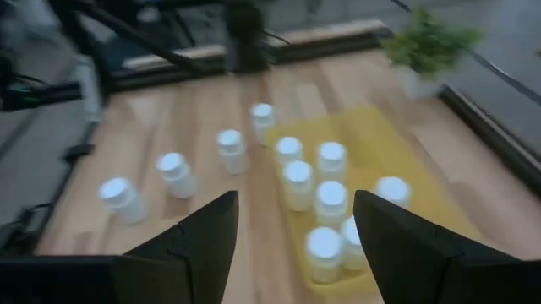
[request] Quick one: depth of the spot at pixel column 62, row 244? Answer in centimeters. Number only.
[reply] 41.0
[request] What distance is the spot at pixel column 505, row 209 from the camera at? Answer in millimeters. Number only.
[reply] 369
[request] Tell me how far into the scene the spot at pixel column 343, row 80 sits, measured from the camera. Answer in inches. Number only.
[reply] 24.5
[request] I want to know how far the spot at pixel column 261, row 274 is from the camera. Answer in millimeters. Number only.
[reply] 347
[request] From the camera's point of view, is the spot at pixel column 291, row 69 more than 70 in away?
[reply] No.
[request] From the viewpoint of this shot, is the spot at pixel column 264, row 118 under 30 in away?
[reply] Yes.
